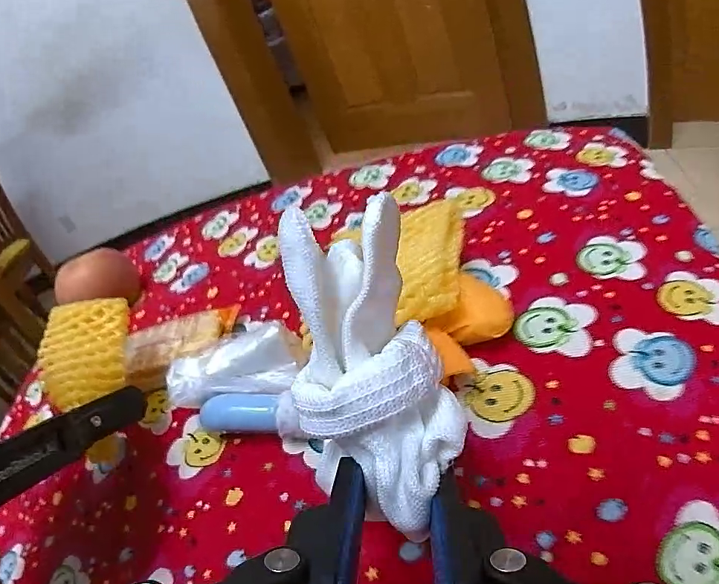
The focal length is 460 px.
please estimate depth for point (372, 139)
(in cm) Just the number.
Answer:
181.6
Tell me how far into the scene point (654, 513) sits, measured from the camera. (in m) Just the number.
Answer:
0.118
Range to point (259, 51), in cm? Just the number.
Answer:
143.8
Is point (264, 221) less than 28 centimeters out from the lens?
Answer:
no
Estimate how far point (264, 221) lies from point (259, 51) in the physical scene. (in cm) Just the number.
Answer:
135.6
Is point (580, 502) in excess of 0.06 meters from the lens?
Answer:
yes
